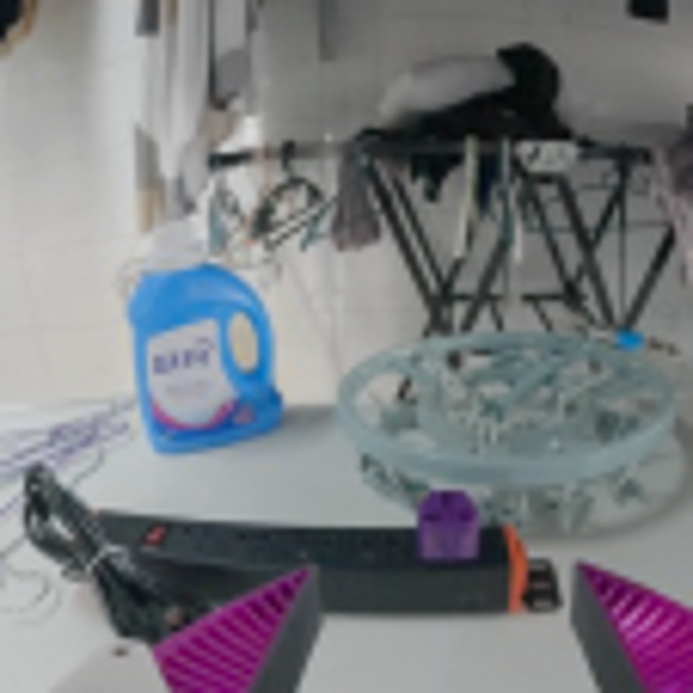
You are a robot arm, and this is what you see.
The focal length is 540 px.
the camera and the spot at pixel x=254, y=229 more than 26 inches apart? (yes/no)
Yes.
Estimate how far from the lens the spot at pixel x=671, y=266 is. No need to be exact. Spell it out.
Sixty inches.
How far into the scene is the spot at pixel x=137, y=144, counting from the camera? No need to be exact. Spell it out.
Thirty-eight inches.
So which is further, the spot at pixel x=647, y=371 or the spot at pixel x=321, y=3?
The spot at pixel x=321, y=3.
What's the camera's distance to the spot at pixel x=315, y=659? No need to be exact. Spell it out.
Eleven inches.
